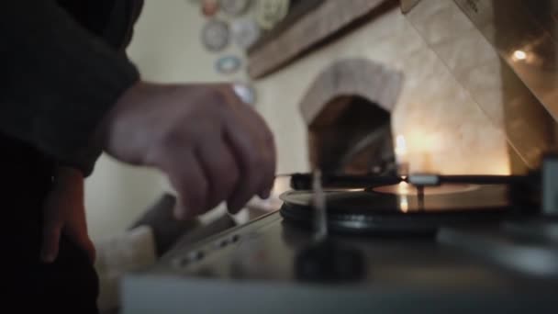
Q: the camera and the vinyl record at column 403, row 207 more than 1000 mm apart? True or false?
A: False
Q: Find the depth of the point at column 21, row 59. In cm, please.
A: 51.8 cm
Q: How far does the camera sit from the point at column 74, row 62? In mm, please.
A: 518 mm
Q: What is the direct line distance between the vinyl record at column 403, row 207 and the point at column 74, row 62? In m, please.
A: 0.440 m
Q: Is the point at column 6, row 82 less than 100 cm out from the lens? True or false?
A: True
